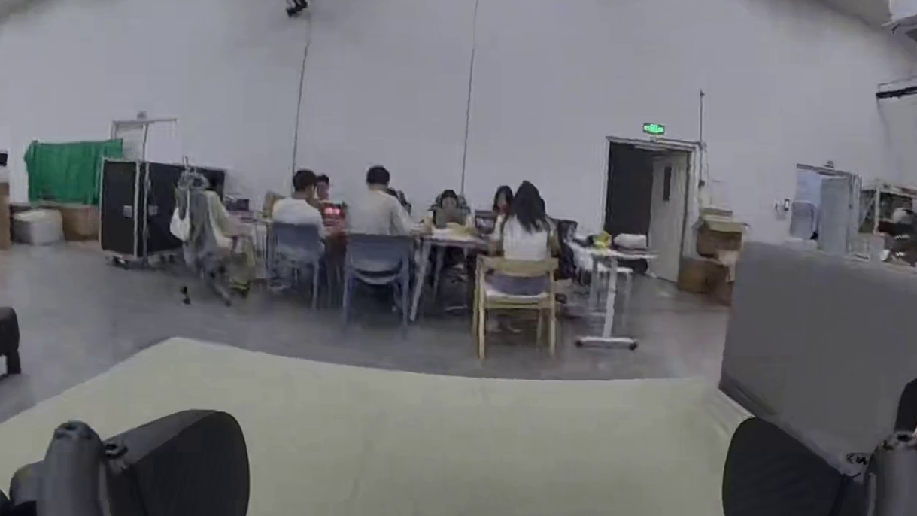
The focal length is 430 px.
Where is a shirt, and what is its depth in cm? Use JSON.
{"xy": [377, 213], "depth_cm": 316.7}
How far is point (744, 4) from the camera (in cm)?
617.1
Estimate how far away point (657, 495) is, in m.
0.726
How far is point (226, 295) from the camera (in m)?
3.402
